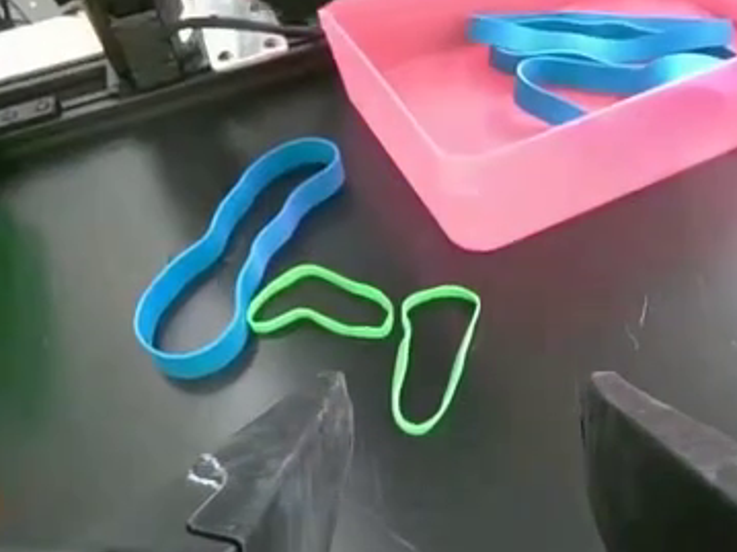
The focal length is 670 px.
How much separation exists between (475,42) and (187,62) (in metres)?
0.184

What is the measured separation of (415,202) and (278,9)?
0.483 ft

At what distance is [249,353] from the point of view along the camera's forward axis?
12.01 inches

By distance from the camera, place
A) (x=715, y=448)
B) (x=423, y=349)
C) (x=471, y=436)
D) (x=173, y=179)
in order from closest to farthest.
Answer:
(x=715, y=448) → (x=471, y=436) → (x=423, y=349) → (x=173, y=179)

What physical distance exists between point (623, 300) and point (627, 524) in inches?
8.77

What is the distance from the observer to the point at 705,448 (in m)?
0.074

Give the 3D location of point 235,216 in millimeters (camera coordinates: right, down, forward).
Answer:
(-69, -31, 358)

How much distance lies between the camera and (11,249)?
37.8 centimetres

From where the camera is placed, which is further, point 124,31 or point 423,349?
point 124,31

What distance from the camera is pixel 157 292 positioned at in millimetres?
324

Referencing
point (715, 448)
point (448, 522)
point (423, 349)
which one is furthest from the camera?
point (423, 349)

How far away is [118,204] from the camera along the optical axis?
15.33 inches

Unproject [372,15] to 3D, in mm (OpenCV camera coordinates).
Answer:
(3, -152, 396)

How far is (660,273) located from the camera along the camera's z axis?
0.298 m

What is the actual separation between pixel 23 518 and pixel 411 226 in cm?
21.2

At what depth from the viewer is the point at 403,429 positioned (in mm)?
268

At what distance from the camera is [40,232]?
384mm

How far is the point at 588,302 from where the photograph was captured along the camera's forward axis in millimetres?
293

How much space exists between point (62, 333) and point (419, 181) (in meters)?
0.189

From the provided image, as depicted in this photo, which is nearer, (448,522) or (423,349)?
(448,522)

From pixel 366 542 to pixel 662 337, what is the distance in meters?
0.148

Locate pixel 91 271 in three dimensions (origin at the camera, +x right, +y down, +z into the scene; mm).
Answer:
(-143, -2, 356)

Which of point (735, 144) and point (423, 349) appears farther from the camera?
point (735, 144)
